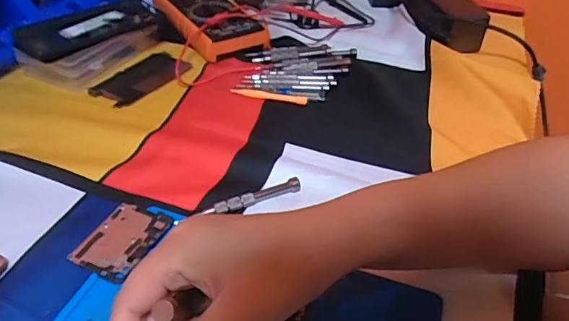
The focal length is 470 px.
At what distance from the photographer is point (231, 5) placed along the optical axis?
603mm

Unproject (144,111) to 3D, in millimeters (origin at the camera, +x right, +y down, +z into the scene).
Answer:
(-141, -49, 466)

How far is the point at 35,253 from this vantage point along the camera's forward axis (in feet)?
1.08

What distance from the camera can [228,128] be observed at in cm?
45.1

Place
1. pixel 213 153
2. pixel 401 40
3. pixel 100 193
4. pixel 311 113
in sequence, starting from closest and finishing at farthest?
pixel 100 193
pixel 213 153
pixel 311 113
pixel 401 40

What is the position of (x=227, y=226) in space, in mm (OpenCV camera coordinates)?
(-29, 34, 237)

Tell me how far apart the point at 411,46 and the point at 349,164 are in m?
0.24

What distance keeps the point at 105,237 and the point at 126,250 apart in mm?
22

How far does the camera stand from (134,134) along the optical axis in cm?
44.0

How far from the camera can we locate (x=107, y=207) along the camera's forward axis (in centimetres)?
36.7

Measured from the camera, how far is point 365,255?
0.798ft

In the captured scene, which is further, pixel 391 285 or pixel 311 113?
pixel 311 113

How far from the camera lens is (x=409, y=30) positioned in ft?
1.96

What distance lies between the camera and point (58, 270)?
0.32 meters

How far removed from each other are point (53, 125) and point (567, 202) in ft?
1.40

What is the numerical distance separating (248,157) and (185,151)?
0.06 metres

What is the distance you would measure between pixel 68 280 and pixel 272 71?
309 mm

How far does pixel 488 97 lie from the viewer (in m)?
0.49

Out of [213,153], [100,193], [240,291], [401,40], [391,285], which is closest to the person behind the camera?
[240,291]

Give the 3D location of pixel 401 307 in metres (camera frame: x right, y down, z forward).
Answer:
(0.077, 0.097, 0.308)

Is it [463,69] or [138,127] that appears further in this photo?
[463,69]

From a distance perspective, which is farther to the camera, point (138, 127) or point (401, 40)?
point (401, 40)

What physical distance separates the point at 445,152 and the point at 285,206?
6.82 inches
